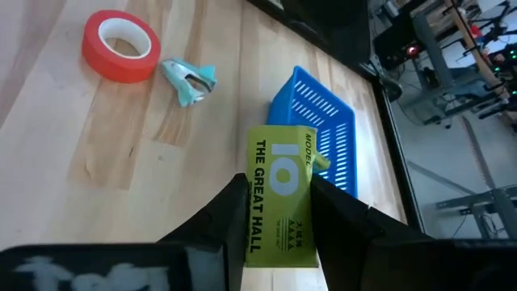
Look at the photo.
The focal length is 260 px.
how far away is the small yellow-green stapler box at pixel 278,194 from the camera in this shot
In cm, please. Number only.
9.6
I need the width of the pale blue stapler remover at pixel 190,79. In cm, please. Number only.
4.6
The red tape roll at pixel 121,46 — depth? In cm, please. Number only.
25.1
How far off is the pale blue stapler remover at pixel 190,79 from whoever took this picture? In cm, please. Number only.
26.8
